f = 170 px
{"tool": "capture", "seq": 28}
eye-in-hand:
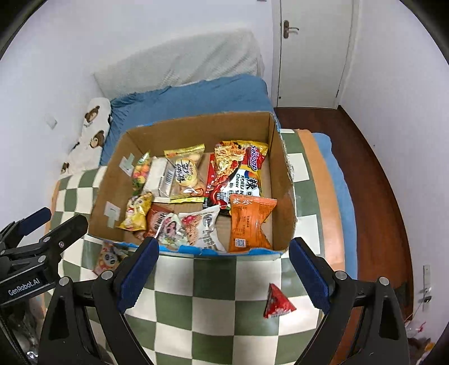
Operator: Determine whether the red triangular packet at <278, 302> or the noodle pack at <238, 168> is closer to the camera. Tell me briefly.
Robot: Pretty sure it's the red triangular packet.
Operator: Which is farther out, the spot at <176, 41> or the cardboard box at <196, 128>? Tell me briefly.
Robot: The spot at <176, 41> lies farther out.
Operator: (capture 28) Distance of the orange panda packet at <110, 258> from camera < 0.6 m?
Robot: yes
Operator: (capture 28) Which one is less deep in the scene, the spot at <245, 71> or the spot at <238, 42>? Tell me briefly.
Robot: It's the spot at <238, 42>.
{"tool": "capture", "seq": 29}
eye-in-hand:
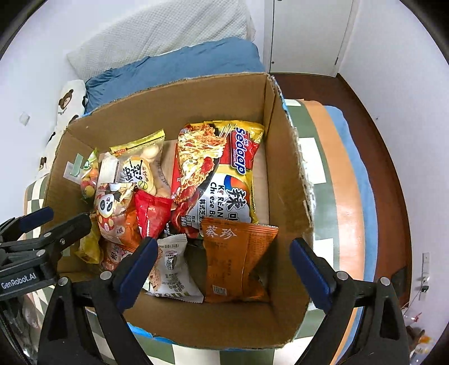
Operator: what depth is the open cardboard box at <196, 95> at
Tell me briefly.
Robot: 0.179 m or so.
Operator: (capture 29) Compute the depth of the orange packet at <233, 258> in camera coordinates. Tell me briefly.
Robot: 0.165 m, roughly.
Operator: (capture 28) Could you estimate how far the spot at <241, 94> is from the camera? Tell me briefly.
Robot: Depth: 1.040 m.
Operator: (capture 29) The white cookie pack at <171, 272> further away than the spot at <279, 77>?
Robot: no
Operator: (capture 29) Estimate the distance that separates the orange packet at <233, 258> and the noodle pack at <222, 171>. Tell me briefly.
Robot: approx 0.094 m
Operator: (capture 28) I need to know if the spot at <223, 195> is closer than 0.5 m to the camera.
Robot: yes
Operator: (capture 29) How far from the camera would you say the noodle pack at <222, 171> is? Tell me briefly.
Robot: 0.193 m, roughly.
